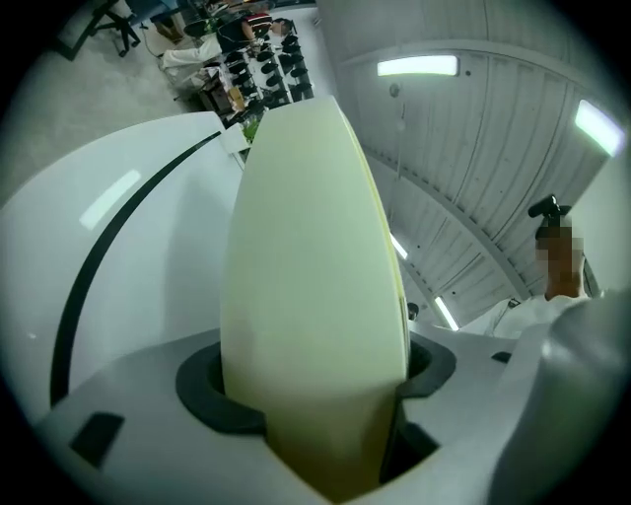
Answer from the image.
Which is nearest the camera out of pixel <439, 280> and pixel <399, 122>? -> Pixel <399, 122>
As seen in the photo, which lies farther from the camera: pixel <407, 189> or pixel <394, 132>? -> Pixel <407, 189>
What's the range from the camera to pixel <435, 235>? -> 7.4 feet
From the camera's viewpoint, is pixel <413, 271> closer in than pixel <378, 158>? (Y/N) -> N
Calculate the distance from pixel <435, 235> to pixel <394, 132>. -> 6.4 feet
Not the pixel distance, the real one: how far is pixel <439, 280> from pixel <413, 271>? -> 2.6 feet
